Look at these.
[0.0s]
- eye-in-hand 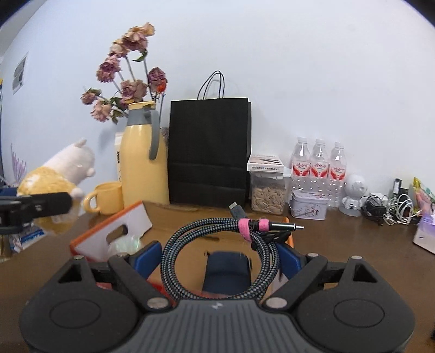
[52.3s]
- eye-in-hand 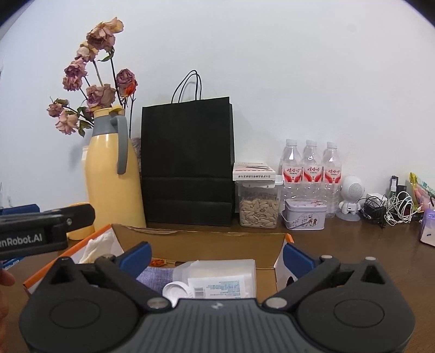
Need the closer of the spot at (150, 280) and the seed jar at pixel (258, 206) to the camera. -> The spot at (150, 280).
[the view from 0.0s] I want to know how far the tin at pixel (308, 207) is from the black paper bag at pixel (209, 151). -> About 0.328 metres.
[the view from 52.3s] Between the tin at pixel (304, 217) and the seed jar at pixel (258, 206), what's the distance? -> About 0.119 metres.
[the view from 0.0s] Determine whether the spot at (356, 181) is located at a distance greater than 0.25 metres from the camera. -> Yes.
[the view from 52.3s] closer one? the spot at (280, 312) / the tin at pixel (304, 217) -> The spot at (280, 312).
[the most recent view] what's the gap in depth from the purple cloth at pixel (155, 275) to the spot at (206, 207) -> About 0.327 metres.
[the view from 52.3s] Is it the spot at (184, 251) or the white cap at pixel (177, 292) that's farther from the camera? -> The spot at (184, 251).
